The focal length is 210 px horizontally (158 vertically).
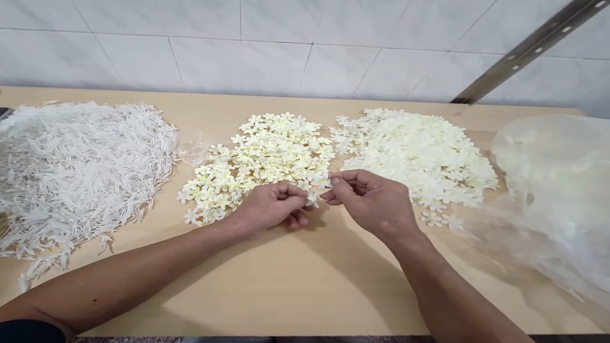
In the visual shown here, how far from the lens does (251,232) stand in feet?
0.88

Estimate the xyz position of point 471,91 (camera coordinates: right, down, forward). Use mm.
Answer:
(430, -284, 675)

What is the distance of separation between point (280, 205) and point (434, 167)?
34.1 centimetres

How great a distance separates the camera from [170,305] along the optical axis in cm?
24.2

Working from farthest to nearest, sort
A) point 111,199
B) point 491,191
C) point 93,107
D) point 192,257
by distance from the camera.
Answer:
point 491,191, point 93,107, point 111,199, point 192,257

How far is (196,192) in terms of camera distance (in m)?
0.34

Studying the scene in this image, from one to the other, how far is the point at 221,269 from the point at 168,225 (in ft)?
0.40

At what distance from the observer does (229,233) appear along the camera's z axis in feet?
0.82

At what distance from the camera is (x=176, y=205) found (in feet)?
1.05

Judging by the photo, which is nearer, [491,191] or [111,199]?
[111,199]

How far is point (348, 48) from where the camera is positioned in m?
0.48

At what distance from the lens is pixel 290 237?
0.34 metres

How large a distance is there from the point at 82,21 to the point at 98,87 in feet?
0.67

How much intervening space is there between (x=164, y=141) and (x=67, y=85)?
41.7 centimetres

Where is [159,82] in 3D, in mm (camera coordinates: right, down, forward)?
(-372, -305, 473)

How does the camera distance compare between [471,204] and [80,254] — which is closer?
[80,254]

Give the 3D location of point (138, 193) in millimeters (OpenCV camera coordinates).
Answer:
(-278, 49, 305)

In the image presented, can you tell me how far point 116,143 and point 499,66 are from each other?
87.5 cm

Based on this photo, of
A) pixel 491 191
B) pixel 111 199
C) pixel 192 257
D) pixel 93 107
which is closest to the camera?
pixel 192 257

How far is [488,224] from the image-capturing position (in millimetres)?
440

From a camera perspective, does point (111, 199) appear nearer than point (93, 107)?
Yes

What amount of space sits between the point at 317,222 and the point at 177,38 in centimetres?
55.5

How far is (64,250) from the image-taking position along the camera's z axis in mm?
237
